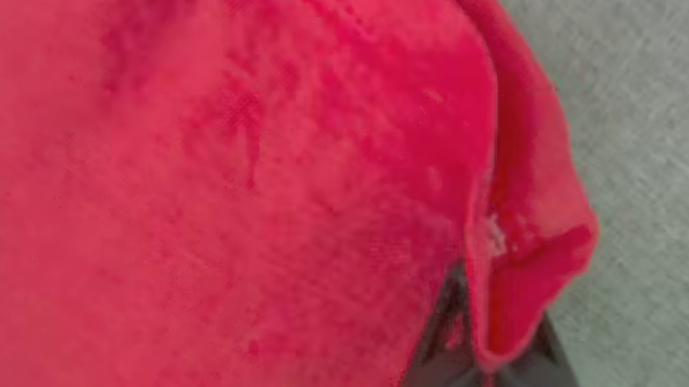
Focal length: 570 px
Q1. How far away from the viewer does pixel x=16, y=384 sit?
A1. Maybe 4.5 in.

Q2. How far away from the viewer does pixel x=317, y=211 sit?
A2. Maybe 4.2 in.

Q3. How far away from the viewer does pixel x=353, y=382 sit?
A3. Maybe 4.2 in.

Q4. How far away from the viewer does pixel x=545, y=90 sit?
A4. Maybe 3.9 in.

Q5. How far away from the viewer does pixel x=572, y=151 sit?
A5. Maybe 4.0 in.

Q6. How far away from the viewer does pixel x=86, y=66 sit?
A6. Maybe 4.3 in.

